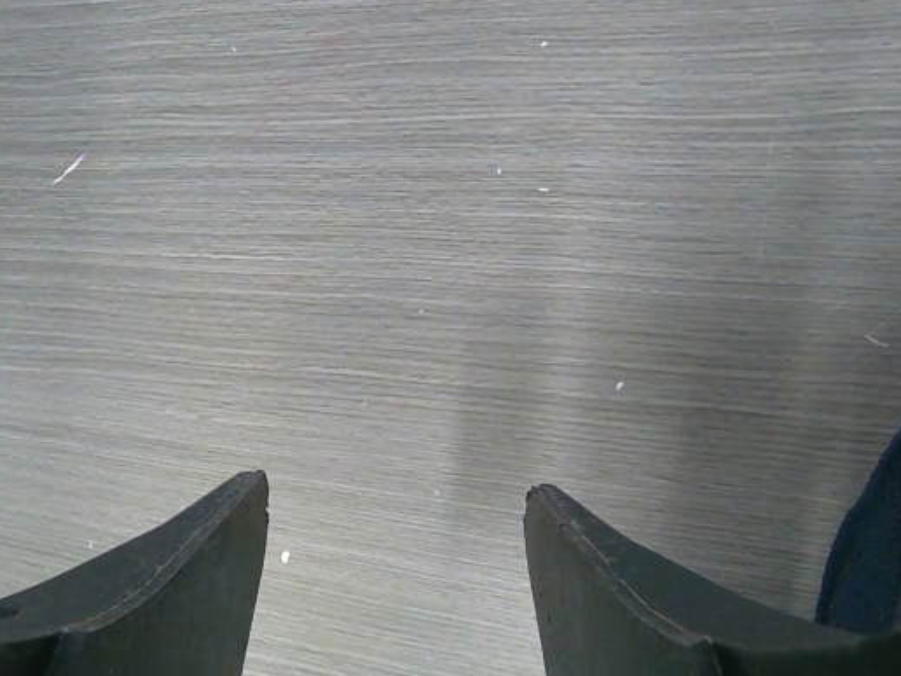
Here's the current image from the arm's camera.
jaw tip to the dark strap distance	108 mm
